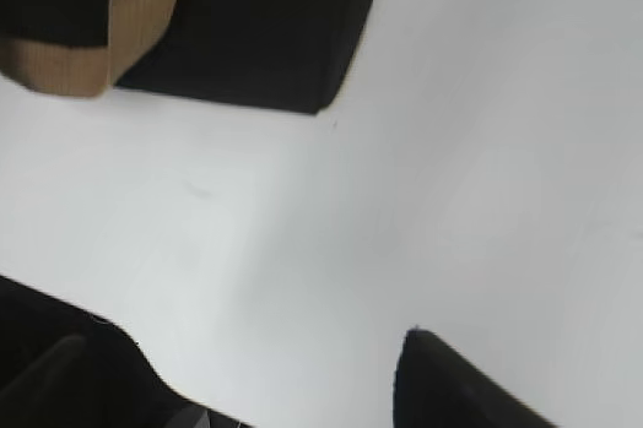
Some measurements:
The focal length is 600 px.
**Question:** Forward gap along the tool axis between gripper tips and the bag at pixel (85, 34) in mm? Number only.
**Answer:** 192

**Question:** what correction lines the end effector up with the bag? horizontal and vertical
Answer in mm. Number only. Positive means right and down.
**Answer:** [-69, -52]

